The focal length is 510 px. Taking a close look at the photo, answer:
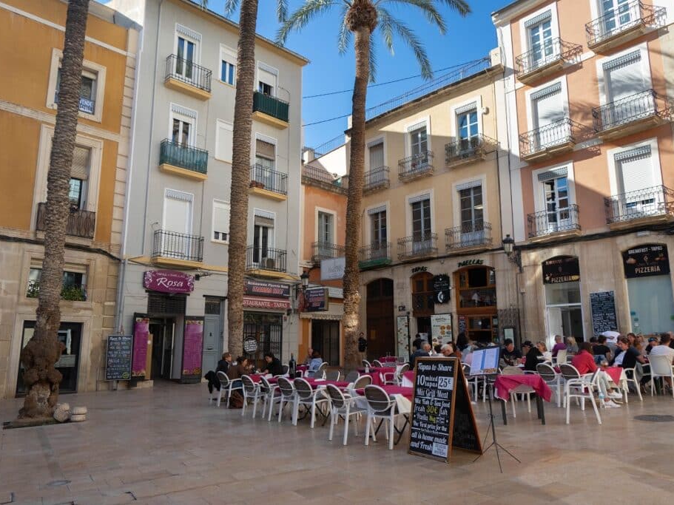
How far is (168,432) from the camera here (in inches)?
331

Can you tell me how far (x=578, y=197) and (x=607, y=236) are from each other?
6.10 feet

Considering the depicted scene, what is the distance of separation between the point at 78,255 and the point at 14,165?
3.07 metres

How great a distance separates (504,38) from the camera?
69.6ft

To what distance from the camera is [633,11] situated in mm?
17163

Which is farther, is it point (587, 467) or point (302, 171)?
point (302, 171)

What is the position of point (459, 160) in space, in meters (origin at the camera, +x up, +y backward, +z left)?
(3.83, -21.61, -5.13)

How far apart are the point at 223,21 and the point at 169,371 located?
537 inches

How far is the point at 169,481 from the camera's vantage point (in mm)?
5463

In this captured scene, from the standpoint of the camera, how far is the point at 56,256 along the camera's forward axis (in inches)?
393

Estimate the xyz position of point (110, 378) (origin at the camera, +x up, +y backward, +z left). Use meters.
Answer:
(-3.77, -15.28, 6.79)

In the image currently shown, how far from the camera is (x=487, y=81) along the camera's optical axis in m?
21.6

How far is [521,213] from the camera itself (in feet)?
64.9

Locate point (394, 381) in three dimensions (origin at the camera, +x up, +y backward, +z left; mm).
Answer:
(-2757, -10973, -1226)

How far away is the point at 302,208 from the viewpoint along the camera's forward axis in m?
23.2

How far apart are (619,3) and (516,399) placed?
47.3 ft

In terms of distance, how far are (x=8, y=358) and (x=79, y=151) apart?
21.7 feet

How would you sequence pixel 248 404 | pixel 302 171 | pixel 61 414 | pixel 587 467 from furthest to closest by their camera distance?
pixel 302 171 → pixel 248 404 → pixel 61 414 → pixel 587 467

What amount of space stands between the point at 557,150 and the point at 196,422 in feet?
50.5

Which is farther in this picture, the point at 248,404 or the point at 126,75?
the point at 126,75

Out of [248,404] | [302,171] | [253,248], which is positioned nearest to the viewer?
[248,404]

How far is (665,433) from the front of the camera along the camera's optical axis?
7.38 meters

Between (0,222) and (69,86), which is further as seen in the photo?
(0,222)
